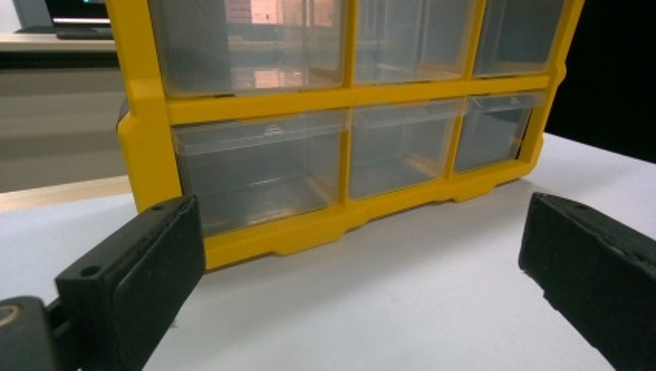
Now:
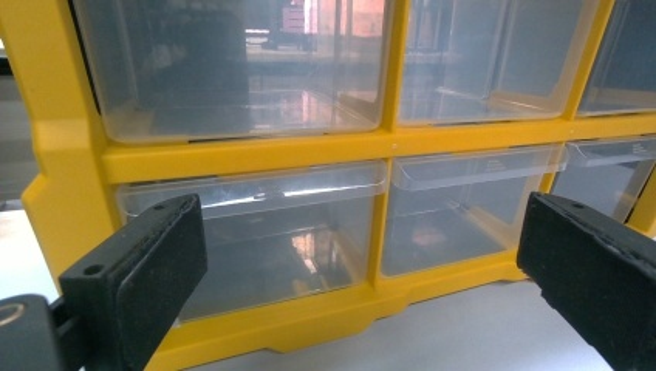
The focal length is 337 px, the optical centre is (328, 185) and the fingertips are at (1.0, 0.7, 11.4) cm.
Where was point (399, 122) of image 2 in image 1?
[355, 82]
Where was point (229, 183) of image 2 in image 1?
[243, 125]
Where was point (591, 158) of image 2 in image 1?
[484, 107]
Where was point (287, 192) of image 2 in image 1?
[281, 130]
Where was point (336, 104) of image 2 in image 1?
[307, 74]
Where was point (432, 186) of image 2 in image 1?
[380, 125]
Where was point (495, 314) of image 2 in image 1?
[430, 223]
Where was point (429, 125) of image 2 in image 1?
[375, 85]
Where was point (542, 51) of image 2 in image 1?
[446, 33]
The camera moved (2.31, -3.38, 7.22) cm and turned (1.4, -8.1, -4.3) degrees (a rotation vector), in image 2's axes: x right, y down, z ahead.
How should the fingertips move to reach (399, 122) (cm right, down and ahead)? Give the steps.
Match in image 1: (355, 82)
Lens distortion: small
Corrected for the turn = (355, 82) rotated by (-1.4, 8.1, 4.3) degrees = (411, 93)
Parallax in y = 93 - 122 = -29 px
Pixels from centre = 93 - 185 = -92 px
Depth = (focal length * move down - pixels from centre * move ahead) / parallax = (337 * (-3.38) - (-92) * 7.22) / (-29) = (-1139.06 - (-664.24)) / (-29) = -474.82 / (-29) = 16.4 cm
Right of the camera = (x - centre x) * depth / focal length = (399 - 328) * 16.4 / 337 = 3.5 cm
Down from the camera = (y - centre y) * depth / focal length = (122 - 185) * 16.4 / 337 = -3.1 cm
From the fingertips = (right, down, depth) - fingertips = (3.5, -3.1, 16.4) - (1.0, 0.7, 11.4) = (2.5, -3.8, 5.0) cm
Between the fingers? no
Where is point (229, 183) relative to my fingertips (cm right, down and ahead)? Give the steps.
Match in image 1: (243, 125)
Lens distortion: small
Corrected for the turn = (243, 125) rotated by (-1.4, 8.1, 4.3) degrees = (297, 131)
Parallax in x = 297 - 229 = 68 px
Pixels from centre = 297 - 328 = -31 px
Depth = (focal length * move right - pixels from centre * move ahead) / parallax = (337 * 2.31 - (-31) * 7.22) / 68 = (778.47 - (-223.82)) / 68 = 1002.29 / 68 = 14.7 cm
Right of the camera = (x - centre x) * depth / focal length = (229 - 328) * 14.7 / 337 = -4.3 cm
Down from the camera = (y - centre y) * depth / focal length = (183 - 185) * 14.7 / 337 = -0.1 cm
From the fingertips = (right, down, depth) - fingertips = (-4.3, -0.1, 14.7) - (1.0, 0.7, 11.4) = (-5.3, -0.8, 3.3) cm
Between the fingers? no
